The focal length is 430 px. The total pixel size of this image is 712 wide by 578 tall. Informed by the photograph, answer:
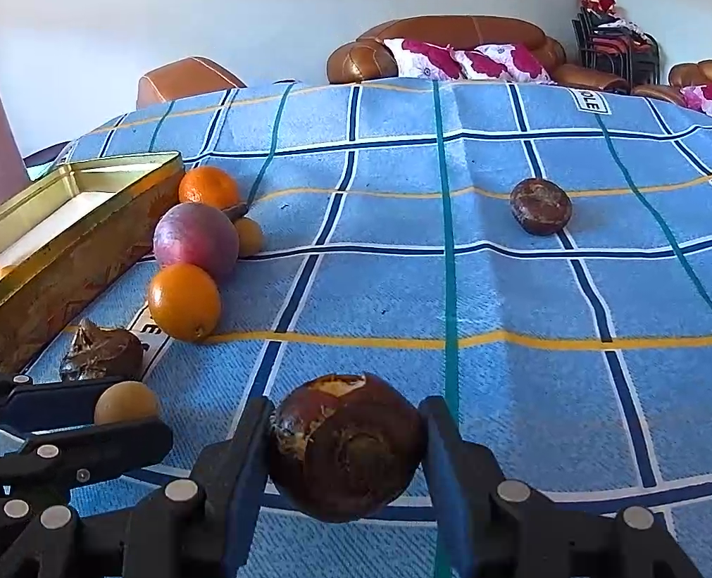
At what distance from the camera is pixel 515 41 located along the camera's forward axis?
271.9 centimetres

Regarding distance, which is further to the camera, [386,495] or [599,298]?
[599,298]

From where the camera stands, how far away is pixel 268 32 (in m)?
2.296

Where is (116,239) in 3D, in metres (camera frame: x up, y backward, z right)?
(0.035, -0.266, -0.166)

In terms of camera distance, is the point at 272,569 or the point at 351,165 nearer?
the point at 272,569

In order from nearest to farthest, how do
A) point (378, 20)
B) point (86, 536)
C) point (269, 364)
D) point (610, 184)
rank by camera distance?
point (86, 536) → point (269, 364) → point (610, 184) → point (378, 20)

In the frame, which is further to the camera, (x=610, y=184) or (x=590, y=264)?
(x=610, y=184)

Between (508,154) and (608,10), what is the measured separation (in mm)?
4045

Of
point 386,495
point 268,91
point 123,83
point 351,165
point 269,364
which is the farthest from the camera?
point 123,83

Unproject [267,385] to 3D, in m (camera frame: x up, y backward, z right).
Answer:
(-0.041, -0.178, -0.037)

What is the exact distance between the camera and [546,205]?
0.825 ft

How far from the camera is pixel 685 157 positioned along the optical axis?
11.31 inches

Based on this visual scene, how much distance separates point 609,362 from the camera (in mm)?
168

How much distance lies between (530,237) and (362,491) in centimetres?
21.2

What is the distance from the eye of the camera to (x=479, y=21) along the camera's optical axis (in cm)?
264.2

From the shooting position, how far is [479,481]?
8.2 centimetres

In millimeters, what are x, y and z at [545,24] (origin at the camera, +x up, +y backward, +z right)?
(2410, -3139, 1744)

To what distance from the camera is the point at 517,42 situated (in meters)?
2.727

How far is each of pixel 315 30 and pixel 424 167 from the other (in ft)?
8.588

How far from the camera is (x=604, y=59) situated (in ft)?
9.542

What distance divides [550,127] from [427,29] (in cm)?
268.1

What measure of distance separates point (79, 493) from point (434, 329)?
17.3 centimetres

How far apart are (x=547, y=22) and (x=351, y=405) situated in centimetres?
429.6
